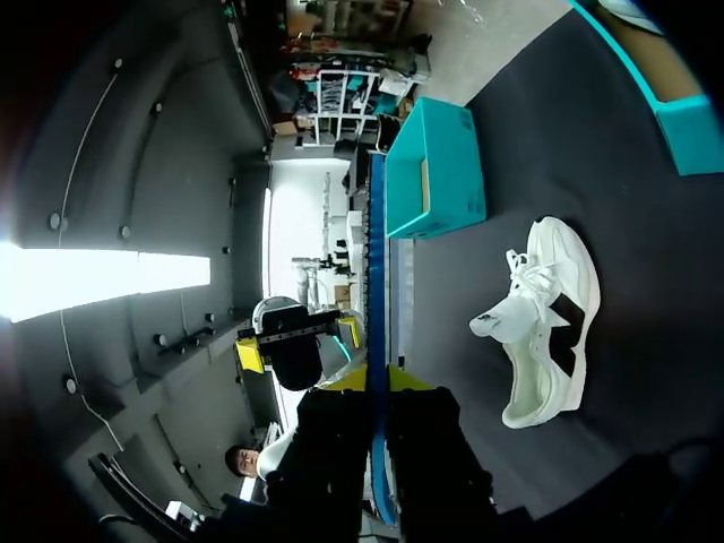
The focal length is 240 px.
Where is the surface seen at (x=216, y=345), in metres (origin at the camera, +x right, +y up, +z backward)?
(-2.530, -1.038, -2.945)

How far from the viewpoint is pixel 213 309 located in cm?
351.3

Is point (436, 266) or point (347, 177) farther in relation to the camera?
point (347, 177)

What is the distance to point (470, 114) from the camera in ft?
1.49

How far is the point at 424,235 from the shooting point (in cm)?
71.9

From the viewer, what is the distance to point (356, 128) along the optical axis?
3.73m

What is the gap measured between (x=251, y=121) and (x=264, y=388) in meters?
5.49

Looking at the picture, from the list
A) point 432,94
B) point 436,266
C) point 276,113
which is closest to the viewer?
point 436,266

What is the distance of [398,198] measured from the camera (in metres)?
0.79

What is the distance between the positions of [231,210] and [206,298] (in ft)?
6.25

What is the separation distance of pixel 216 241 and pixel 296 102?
280.1 cm

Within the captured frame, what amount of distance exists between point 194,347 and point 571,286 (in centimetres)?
367.5

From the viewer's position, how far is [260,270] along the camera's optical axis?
4.38m

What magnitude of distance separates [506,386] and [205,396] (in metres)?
4.27

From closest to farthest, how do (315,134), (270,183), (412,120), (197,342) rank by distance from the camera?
(412,120) < (197,342) < (315,134) < (270,183)

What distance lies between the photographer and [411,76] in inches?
85.88

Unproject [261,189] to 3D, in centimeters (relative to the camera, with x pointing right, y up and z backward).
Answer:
(-245.1, 184.8, -425.3)

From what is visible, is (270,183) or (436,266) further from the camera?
(270,183)

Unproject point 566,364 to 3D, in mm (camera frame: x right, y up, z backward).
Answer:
(229, -106, -212)

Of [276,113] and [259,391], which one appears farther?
[259,391]

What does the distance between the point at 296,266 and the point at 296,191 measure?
3318 mm

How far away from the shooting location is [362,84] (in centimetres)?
250.3

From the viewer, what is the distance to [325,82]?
2.34 metres
